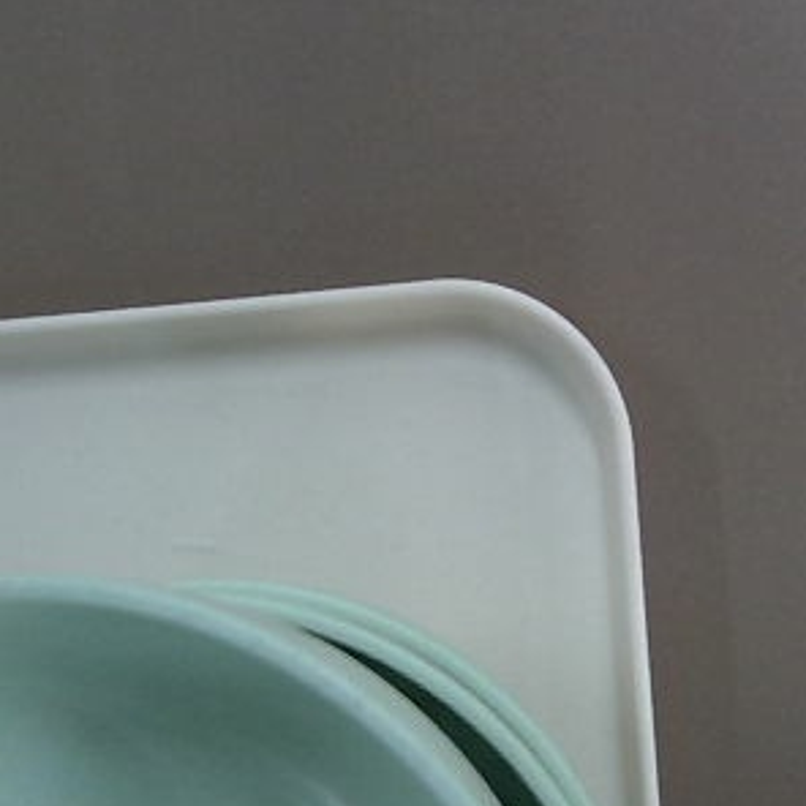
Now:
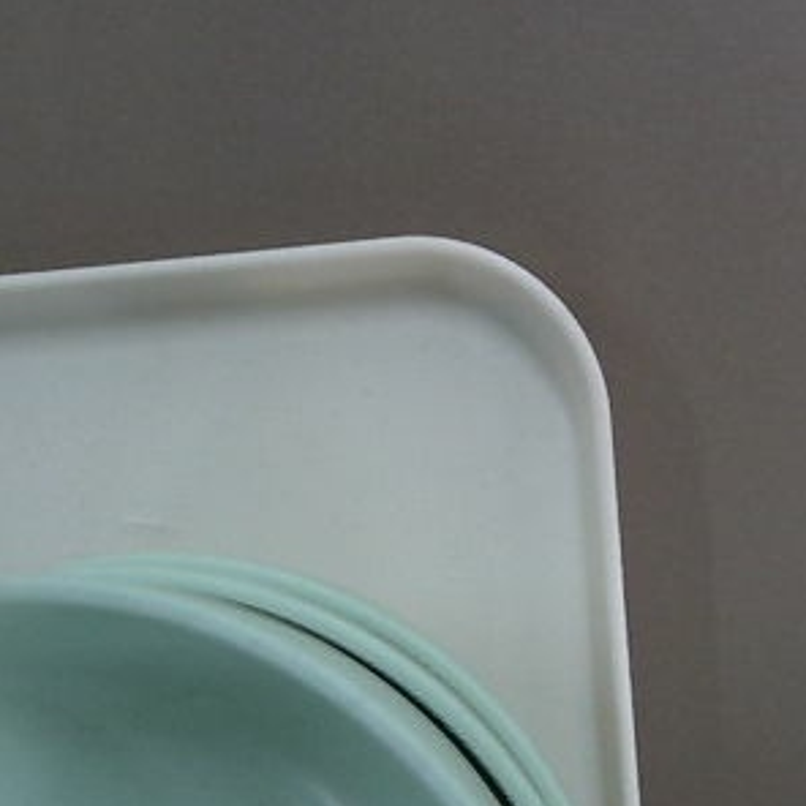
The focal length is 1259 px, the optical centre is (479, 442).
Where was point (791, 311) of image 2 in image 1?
[804, 349]
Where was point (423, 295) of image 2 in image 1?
[459, 333]
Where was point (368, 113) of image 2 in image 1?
[409, 163]
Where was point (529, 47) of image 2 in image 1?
[559, 102]
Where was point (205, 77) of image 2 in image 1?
[257, 129]
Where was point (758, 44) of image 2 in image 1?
[773, 100]
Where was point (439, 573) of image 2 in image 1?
[473, 593]
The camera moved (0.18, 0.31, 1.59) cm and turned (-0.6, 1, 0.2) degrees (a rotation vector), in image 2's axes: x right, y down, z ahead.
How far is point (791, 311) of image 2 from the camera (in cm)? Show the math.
Same point in image 1: (804, 349)
Lens distortion: small
Corrected for the turn = (804, 349) rotated by (0.6, -1, -0.2) degrees = (781, 335)
Parallax in y = 335 - 311 = 24 px
Pixels from centre = 335 - 442 = -107 px
Depth = (focal length * move down - pixels from centre * move ahead) / parallax = (1259 * 0.31 - (-107) * 1.59) / 24 = (390.29 - (-170.13)) / 24 = 560.42 / 24 = 23.4 cm
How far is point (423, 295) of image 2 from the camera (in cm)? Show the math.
Same point in image 1: (459, 333)
Lens distortion: small
Corrected for the turn = (459, 333) rotated by (0.6, -1, -0.2) degrees = (437, 320)
Parallax in y = 320 - 295 = 25 px
Pixels from centre = 320 - 442 = -122 px
Depth = (focal length * move down - pixels from centre * move ahead) / parallax = (1259 * 0.31 - (-122) * 1.59) / 25 = (390.29 - (-193.98)) / 25 = 584.27 / 25 = 23.4 cm
